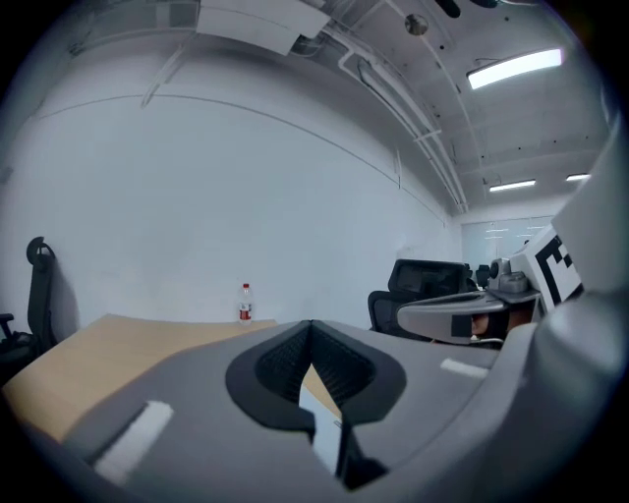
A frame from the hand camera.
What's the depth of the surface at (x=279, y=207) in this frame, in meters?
Roughly 0.926 m from the viewpoint.

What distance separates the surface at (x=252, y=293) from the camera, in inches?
About 32.4 in.

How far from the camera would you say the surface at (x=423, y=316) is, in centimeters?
Close to 10.5 cm.

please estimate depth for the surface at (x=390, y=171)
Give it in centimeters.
Somewhere near 174.2 cm.

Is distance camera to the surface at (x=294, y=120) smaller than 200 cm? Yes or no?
yes

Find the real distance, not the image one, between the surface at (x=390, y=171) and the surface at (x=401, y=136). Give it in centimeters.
130.5 cm

